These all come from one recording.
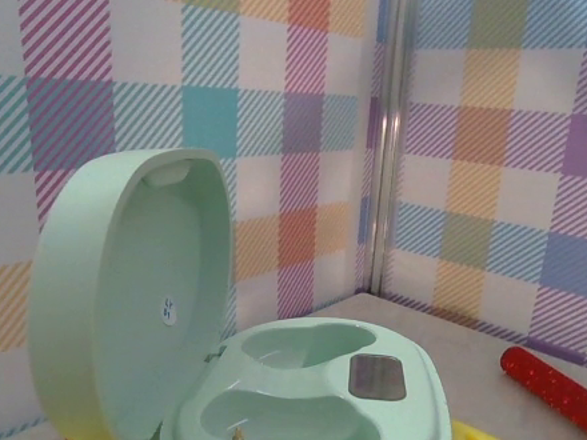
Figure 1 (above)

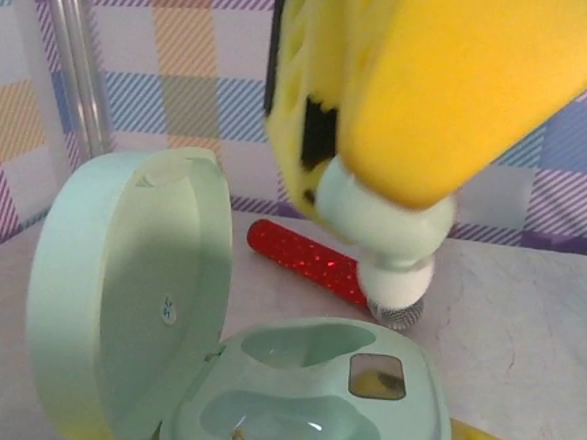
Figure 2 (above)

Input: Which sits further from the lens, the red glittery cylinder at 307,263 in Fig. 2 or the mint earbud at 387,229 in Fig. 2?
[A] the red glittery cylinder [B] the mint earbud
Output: A
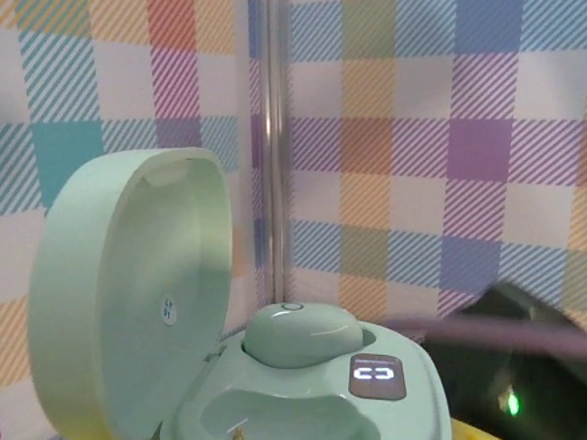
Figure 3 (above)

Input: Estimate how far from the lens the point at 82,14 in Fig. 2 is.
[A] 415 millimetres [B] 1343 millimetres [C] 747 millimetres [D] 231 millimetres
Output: C
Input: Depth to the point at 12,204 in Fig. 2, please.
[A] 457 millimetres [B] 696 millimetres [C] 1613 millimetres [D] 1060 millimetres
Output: B
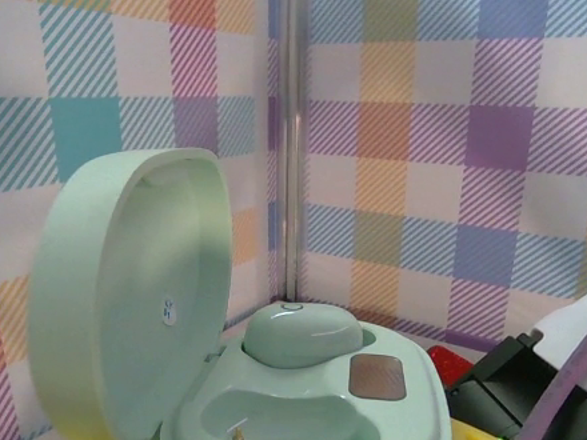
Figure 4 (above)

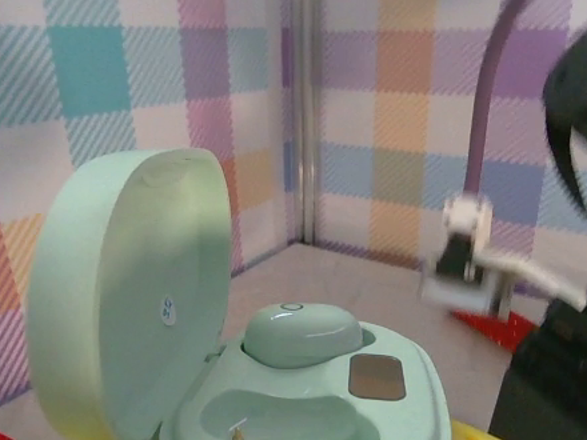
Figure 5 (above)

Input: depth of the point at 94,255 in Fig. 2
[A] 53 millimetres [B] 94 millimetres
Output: A
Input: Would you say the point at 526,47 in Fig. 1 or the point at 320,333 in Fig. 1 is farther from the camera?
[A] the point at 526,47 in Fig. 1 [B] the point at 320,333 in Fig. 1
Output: A
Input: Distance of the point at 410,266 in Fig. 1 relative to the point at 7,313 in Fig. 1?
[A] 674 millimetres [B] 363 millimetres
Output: A
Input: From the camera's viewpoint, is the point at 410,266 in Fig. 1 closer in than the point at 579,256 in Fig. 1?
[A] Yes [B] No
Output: B
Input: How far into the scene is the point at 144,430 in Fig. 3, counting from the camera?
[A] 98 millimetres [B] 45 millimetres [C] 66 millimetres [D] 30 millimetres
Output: C
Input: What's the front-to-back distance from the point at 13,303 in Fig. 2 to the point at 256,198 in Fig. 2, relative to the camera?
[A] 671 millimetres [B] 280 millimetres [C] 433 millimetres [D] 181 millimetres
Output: B
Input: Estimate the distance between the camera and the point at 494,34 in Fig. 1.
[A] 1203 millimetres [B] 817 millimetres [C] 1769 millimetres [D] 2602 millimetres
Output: B
